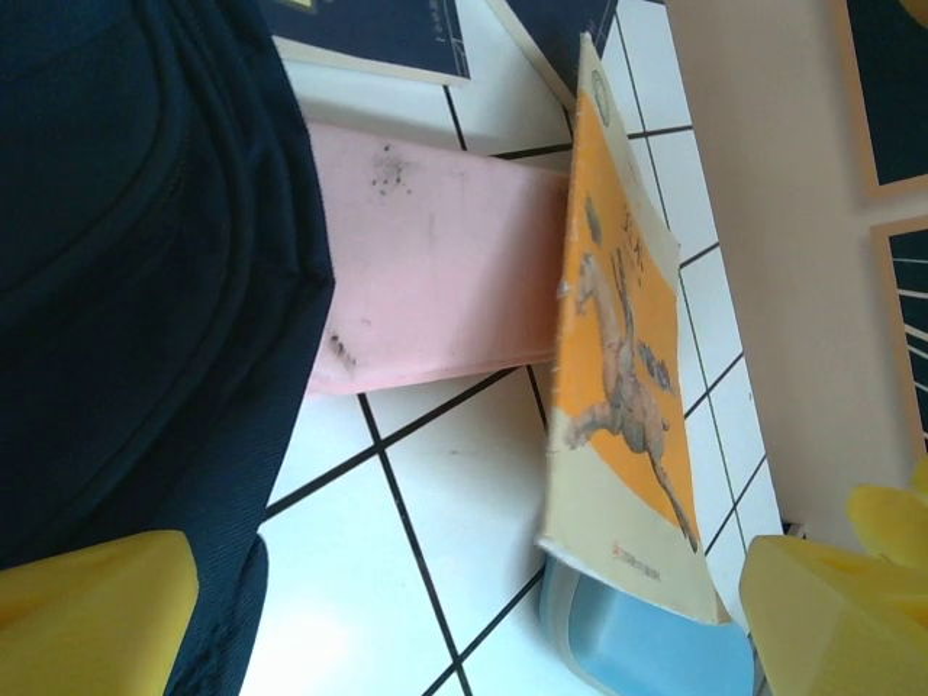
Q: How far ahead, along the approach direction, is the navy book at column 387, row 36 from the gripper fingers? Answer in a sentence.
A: That'd be 19.8 cm.
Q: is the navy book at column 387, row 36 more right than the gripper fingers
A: nope
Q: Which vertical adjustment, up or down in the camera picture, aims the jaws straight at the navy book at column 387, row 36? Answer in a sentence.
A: It's up.
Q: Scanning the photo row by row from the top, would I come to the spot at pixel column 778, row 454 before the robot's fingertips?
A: Yep.
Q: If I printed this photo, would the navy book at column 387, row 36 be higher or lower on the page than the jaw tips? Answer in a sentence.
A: The navy book at column 387, row 36 is higher in the photo.
